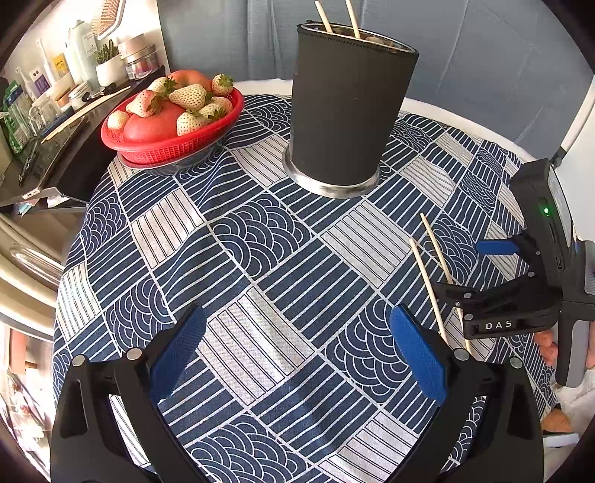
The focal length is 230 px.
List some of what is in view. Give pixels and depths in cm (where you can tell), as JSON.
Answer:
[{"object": "black utensil holder", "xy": [346, 104], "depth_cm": 14.9}, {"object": "dark counter", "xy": [48, 149]}]

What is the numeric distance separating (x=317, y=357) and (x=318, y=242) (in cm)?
10.1

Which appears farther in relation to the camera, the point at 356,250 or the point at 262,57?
the point at 262,57

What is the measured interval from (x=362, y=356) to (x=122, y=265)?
23.7 centimetres

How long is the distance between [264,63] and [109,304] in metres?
0.46

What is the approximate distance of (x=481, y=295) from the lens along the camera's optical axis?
0.13 m

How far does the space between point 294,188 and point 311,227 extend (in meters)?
0.05

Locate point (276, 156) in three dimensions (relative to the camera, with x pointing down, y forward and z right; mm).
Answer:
(-102, 261, -24)

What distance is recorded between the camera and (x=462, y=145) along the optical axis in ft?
1.09

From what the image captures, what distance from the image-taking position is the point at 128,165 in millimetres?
191

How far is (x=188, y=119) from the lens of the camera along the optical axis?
0.17m

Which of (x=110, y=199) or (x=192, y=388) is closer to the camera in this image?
(x=192, y=388)

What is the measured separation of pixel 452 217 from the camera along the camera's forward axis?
9.30 inches

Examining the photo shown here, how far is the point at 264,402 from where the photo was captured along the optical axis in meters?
0.14

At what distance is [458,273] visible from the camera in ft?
0.66

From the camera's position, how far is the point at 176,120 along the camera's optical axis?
0.18 meters

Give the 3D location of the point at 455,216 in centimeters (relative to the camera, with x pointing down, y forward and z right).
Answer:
(-3.2, 23.8, 20.0)
